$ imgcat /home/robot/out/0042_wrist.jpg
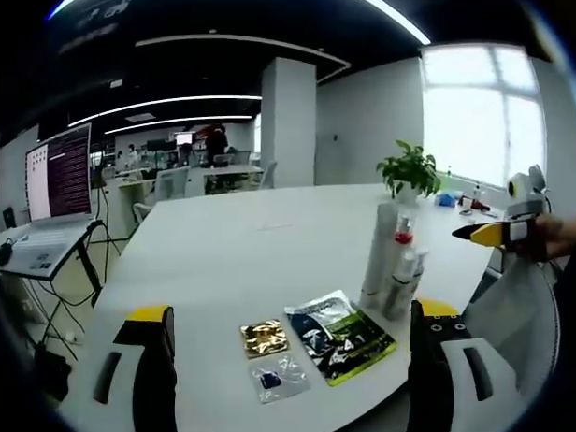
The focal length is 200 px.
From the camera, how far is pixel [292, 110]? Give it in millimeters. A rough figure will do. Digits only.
2841
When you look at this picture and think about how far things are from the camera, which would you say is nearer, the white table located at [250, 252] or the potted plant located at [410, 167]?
white table
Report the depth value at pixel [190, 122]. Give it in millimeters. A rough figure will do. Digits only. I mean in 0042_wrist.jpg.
4955
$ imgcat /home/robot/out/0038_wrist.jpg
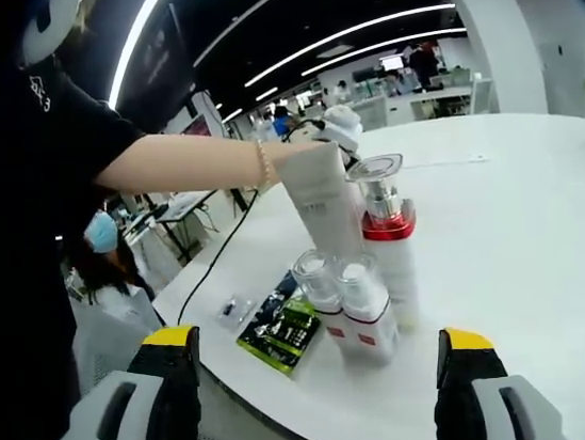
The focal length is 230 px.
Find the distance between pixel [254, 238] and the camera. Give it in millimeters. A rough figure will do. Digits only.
542
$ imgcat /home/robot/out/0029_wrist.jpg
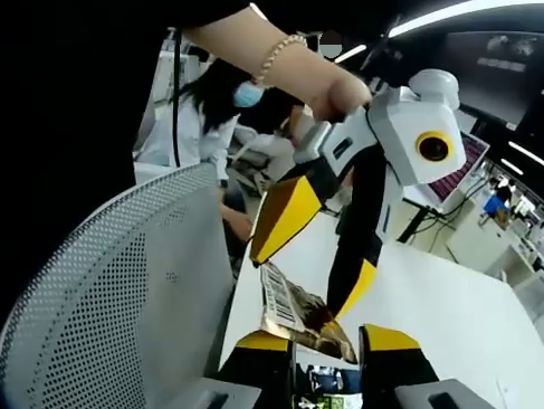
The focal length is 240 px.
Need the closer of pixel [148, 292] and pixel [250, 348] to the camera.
pixel [250, 348]
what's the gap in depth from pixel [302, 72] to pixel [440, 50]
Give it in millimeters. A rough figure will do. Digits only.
398
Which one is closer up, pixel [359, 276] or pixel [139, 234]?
pixel [359, 276]
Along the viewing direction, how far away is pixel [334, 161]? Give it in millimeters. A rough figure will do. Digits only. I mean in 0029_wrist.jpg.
137
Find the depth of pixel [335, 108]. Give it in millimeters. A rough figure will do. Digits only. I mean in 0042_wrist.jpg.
3304
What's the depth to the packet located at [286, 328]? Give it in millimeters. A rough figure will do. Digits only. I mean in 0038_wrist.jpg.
256
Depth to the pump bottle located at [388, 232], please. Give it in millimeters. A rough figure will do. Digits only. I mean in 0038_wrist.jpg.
139
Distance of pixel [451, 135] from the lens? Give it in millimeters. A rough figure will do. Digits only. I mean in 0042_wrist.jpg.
1638
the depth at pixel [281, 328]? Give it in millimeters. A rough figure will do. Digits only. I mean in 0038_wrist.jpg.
259
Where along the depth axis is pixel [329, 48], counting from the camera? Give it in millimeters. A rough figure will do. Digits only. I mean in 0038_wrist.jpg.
4026
